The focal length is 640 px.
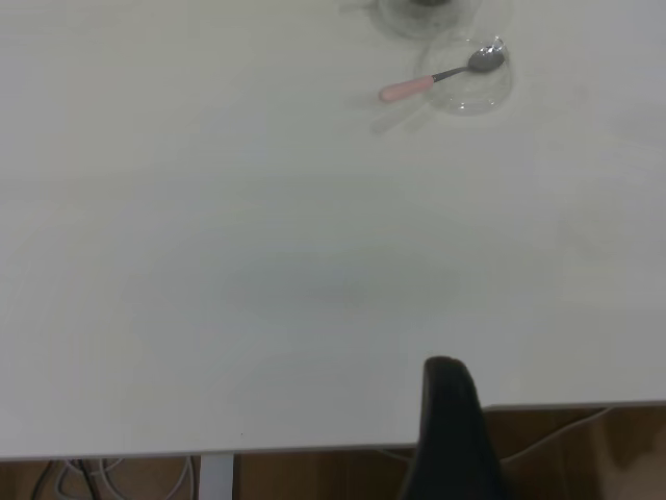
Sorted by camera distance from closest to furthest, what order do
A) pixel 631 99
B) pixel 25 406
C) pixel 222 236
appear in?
pixel 25 406, pixel 222 236, pixel 631 99

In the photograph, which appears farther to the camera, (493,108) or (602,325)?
(493,108)

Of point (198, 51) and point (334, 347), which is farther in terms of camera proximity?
point (198, 51)

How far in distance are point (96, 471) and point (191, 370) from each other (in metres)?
0.830

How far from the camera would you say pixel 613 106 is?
0.572 meters

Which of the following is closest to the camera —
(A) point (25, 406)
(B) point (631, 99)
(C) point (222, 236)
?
(A) point (25, 406)

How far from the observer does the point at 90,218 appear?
0.519 metres

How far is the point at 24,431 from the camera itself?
0.450 m

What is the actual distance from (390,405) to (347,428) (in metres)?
0.035

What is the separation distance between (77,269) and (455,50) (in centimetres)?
38.4

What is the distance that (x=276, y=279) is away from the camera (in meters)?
0.499

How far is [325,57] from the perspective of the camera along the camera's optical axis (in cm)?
59.4

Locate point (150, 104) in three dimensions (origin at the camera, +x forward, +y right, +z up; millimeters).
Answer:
(567, -168, 135)

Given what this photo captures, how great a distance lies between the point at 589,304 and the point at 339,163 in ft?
0.757

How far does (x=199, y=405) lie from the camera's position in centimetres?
45.9

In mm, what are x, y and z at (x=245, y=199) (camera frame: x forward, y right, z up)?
(529, -79, 48)

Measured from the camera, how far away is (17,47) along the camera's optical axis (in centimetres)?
59.3

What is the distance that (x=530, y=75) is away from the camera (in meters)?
0.586

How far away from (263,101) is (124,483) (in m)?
0.861

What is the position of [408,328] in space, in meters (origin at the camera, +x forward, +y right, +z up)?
(0.484, 0.052, -0.054)

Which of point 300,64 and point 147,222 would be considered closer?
point 147,222

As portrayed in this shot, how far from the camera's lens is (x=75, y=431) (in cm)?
45.0

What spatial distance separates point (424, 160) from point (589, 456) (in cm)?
82.5
